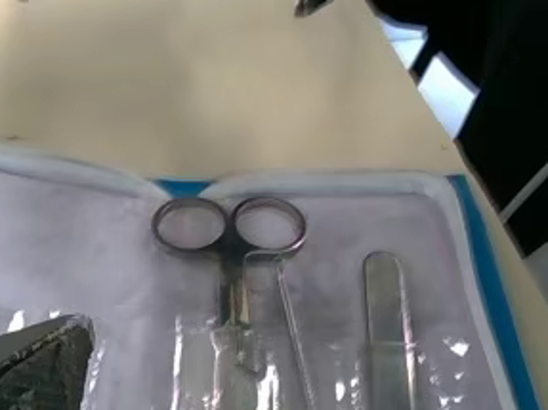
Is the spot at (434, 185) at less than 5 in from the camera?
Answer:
no
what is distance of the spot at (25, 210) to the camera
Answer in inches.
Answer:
9.1
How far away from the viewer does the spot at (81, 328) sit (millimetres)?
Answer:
101
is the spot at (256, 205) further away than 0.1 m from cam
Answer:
yes
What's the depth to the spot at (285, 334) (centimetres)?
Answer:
19.6
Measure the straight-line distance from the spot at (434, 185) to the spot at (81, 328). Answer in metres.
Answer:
0.158
